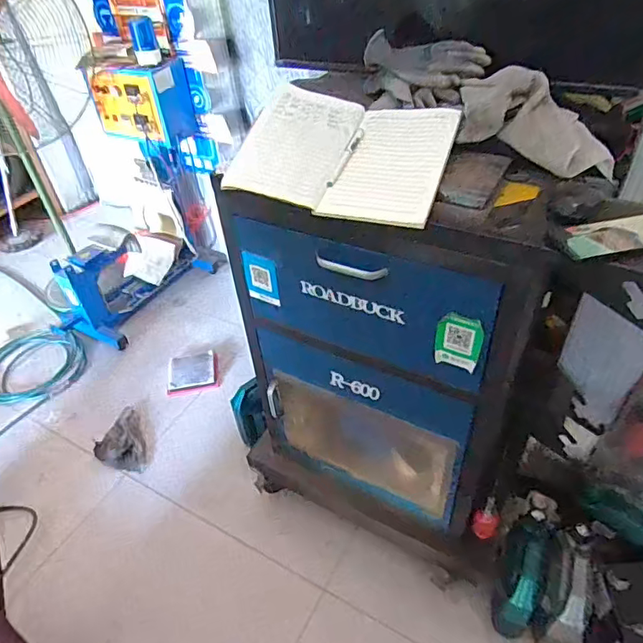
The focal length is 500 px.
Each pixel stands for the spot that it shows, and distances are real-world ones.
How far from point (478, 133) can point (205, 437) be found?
4.707ft

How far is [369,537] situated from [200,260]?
1497 millimetres

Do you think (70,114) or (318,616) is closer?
(318,616)

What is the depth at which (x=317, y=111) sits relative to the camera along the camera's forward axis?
0.878 meters

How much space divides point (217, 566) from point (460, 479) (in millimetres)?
855

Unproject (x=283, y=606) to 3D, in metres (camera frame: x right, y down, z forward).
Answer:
(-0.109, 0.807, 1.412)

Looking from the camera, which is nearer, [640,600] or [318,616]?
[640,600]

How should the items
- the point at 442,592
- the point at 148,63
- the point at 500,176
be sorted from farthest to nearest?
1. the point at 148,63
2. the point at 442,592
3. the point at 500,176

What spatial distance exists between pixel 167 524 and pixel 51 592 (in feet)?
1.185

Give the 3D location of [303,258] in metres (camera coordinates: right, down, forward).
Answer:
(-0.034, -0.116, 0.916)

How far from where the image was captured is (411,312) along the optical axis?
0.875 meters

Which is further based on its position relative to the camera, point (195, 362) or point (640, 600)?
point (195, 362)

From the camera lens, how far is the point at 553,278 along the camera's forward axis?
1.150 metres

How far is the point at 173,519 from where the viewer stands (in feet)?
5.446

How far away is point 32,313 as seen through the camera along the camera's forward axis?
7.721 ft

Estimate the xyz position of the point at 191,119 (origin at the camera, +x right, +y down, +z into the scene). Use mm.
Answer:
(-506, -787, 1941)

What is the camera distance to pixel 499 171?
783 millimetres

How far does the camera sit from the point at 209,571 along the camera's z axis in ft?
5.051

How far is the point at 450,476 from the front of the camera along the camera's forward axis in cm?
115.3

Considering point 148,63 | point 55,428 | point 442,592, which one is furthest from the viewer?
point 55,428

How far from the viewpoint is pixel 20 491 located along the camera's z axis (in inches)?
65.06

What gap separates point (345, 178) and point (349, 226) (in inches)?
3.03

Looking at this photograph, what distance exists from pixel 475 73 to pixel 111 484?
164.1 centimetres
